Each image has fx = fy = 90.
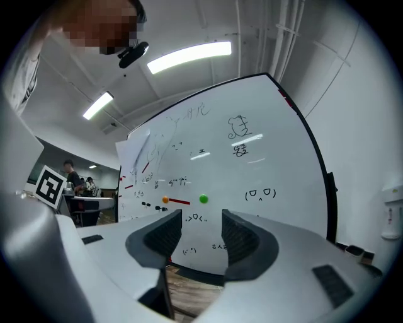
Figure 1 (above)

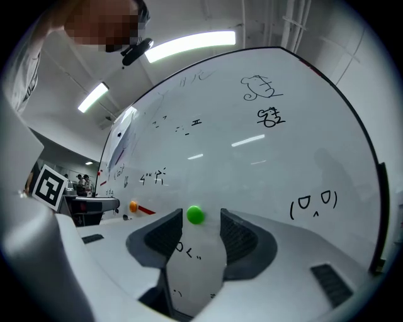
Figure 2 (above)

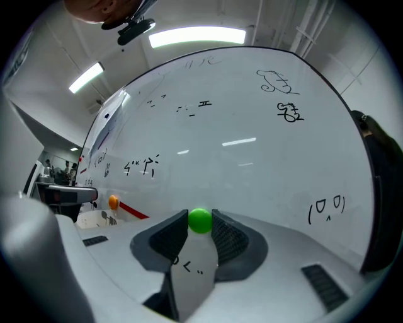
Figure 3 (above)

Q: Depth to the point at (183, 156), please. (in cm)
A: Close to 13.5 cm.
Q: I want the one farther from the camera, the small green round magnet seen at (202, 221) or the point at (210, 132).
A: The point at (210, 132) is the more distant one.
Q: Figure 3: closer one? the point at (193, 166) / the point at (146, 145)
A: The closer one is the point at (193, 166).
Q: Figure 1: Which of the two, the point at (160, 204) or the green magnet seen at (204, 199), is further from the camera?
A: The point at (160, 204), I'd say.
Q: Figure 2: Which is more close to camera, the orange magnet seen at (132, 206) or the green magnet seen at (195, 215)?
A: Looks like the green magnet.
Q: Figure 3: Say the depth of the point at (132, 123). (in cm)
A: Approximately 20.4 cm.
